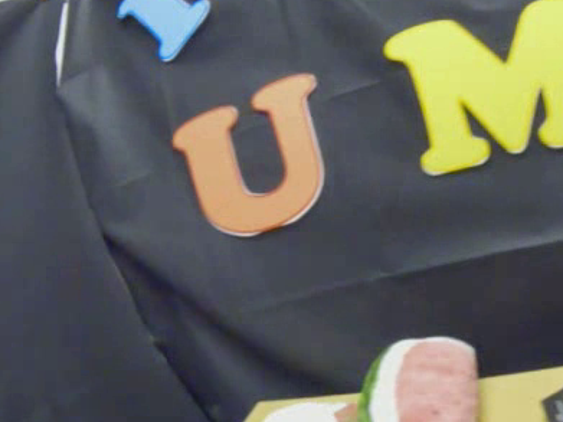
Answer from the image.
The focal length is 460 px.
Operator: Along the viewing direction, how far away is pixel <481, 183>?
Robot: About 71.0 cm
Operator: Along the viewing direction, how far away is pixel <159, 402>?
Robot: About 102.8 cm
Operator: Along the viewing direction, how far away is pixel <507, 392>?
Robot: About 59.2 cm
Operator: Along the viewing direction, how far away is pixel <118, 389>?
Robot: About 98.4 cm
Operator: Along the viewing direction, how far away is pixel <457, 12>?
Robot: About 69.3 cm
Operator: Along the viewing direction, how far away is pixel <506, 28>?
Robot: About 65.6 cm
